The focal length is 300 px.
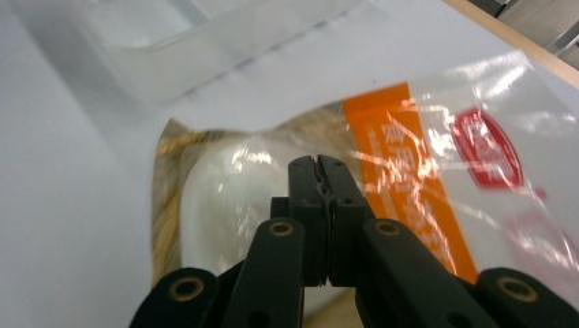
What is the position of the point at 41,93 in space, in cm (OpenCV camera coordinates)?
(-15.9, -4.5, 19.0)

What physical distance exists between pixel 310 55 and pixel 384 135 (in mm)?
86

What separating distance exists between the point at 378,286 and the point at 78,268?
0.15 m

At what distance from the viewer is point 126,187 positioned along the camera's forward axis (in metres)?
0.17

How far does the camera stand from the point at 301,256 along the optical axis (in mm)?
62

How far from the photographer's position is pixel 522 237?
0.562 ft

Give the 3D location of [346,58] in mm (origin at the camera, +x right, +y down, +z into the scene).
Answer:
(44, -81, 228)

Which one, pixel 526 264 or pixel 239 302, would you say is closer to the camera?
pixel 239 302

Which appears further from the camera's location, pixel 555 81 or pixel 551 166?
pixel 555 81

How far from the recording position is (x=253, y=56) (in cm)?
21.1

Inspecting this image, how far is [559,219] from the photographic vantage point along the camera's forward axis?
0.591ft

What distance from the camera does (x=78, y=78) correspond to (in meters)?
0.20

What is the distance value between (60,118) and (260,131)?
0.407ft

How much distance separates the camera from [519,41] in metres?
0.29

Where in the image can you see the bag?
(226, 185)

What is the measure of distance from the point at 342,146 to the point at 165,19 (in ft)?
0.56

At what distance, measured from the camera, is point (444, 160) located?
7.41 inches

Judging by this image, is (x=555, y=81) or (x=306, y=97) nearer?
(x=306, y=97)
